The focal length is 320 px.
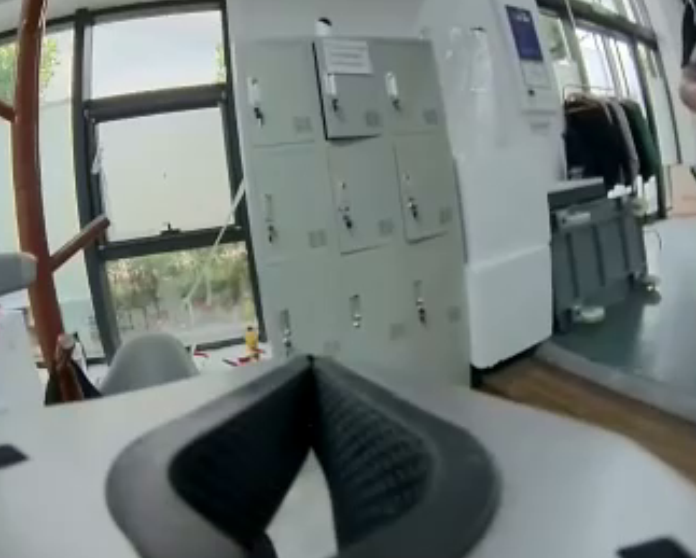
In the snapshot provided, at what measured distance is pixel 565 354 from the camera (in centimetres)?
154.0

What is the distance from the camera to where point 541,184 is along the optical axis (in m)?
1.49

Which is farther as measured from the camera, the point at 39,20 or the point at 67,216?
the point at 67,216

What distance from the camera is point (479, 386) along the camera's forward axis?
5.427 feet

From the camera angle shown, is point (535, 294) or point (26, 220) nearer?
point (26, 220)

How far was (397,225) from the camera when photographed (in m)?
1.32

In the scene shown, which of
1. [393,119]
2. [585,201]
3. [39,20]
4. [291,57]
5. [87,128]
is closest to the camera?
[39,20]

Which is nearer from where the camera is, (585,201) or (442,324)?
(442,324)

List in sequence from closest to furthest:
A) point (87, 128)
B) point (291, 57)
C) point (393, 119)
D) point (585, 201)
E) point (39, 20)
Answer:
point (39, 20)
point (291, 57)
point (393, 119)
point (87, 128)
point (585, 201)

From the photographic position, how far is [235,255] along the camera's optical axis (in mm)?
1828

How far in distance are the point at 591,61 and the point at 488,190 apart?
3.17 m

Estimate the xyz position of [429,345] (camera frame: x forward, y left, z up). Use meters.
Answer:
(1.504, -0.370, -0.309)

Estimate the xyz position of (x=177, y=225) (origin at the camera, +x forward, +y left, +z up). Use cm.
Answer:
(168.1, 96.5, 27.3)

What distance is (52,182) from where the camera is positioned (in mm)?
1384

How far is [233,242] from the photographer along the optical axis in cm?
179.6

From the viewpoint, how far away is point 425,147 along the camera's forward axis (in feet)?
4.24

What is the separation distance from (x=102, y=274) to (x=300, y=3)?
195.9 cm

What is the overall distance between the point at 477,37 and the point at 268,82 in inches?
47.73

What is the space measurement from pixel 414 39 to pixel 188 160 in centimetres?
137.7

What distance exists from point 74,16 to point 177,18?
695 millimetres

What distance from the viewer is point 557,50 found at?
98.02 inches

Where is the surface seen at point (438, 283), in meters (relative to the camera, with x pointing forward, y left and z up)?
(1.447, -0.400, -0.027)

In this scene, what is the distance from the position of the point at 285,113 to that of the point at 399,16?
1.26 meters
